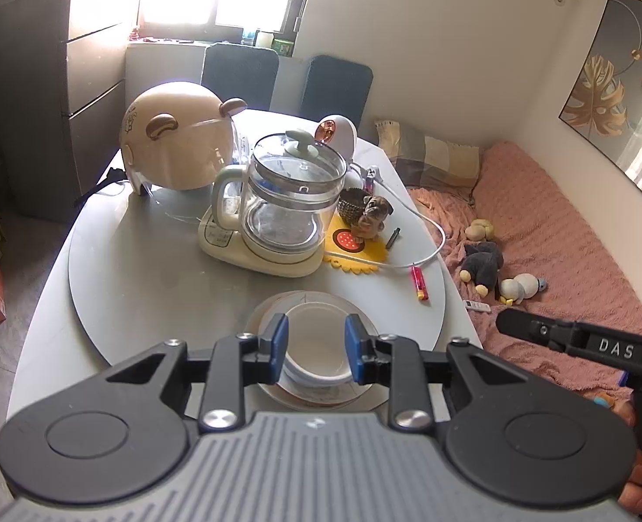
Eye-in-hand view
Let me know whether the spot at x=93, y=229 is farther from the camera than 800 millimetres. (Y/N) N
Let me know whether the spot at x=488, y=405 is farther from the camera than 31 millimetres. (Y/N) Y
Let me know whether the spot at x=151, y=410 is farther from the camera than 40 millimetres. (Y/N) Y
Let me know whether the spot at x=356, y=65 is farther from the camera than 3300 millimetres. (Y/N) N
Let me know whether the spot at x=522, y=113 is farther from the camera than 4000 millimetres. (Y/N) N
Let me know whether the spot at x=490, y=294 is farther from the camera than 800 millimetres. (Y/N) Y
